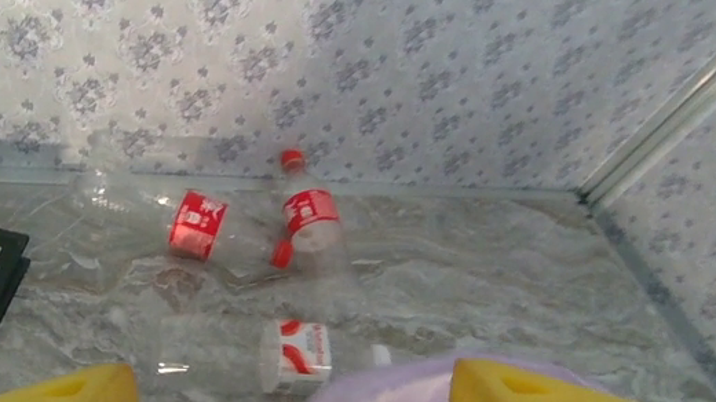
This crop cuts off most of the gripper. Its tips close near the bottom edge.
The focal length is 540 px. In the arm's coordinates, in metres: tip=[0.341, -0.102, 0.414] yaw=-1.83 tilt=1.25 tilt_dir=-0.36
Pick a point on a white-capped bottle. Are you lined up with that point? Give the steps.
White-capped bottle: at (293, 357)
Spot straight below the gripper: below the picture
Gap right in the picture ~ 0.110 m
Gap up in the picture ~ 0.193 m
Picture right, in the arm's axes = (cos(yaw), sin(yaw)) = (cos(-1.83), sin(-1.83)) = (-0.256, -0.967)
Picture up, in the arm's axes = (-sin(yaw), cos(yaw)) = (0.967, -0.256)
Move = gap right * picture right + gap up * picture up = 0.110 * (-0.256, -0.967) + 0.193 * (0.967, -0.256) = (0.158, -0.156) m
Goal = tip + move = (0.341, -0.102) + (0.158, -0.156) = (0.499, -0.258) m
Length of the move = sqrt(0.158**2 + (-0.156)**2) = 0.222 m
Lined up (within 0.02 m)? 0.222 >= 0.02, so no
